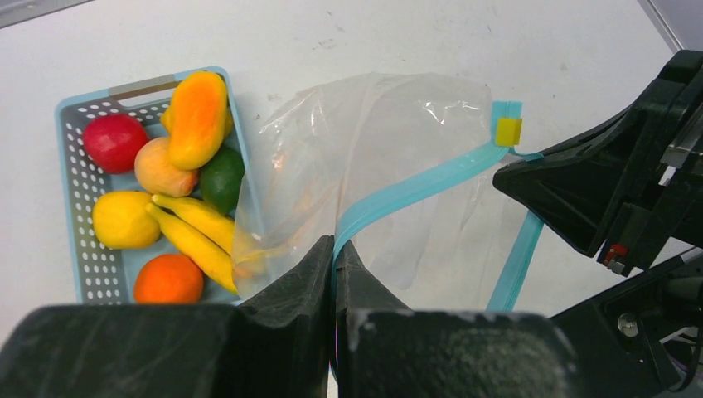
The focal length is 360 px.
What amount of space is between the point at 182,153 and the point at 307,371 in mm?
389

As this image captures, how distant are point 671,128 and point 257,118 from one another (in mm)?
471

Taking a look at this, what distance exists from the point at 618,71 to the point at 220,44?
623mm

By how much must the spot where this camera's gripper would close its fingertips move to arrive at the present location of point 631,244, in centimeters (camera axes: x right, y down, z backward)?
(14.6, 0.3, -2.7)

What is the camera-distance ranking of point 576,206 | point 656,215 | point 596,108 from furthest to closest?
1. point 596,108
2. point 576,206
3. point 656,215

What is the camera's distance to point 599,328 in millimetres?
472

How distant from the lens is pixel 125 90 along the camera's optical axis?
1.426 feet

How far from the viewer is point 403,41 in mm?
556

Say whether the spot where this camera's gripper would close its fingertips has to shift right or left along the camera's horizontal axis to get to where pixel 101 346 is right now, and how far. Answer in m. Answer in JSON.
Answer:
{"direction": "left", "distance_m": 0.016}

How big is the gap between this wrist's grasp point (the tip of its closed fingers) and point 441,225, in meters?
0.371

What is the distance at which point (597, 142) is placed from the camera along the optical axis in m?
0.176

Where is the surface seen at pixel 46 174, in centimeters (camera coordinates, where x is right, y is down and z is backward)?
(-42.1, -4.0, -49.3)

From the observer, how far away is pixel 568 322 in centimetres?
47.5

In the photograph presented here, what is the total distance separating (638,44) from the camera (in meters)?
0.570

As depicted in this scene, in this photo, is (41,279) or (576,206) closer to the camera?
(576,206)

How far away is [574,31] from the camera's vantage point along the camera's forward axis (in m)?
0.571

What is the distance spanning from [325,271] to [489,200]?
17.81 inches

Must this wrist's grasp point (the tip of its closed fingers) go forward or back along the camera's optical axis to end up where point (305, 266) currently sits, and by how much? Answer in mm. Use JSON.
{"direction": "back", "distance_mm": 43}

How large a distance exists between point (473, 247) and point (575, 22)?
1.351 ft

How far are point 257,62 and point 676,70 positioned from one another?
50.1cm

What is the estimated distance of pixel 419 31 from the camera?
56.1 centimetres

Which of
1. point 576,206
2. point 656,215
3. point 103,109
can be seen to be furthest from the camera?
point 103,109

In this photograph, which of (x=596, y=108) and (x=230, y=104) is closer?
(x=230, y=104)

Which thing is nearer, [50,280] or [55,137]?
[50,280]

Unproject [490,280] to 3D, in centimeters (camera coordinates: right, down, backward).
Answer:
(19.0, 10.4, -48.3)

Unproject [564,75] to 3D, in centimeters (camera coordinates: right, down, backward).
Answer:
(33.5, -20.0, -55.4)

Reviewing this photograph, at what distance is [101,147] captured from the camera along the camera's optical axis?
43.1 cm
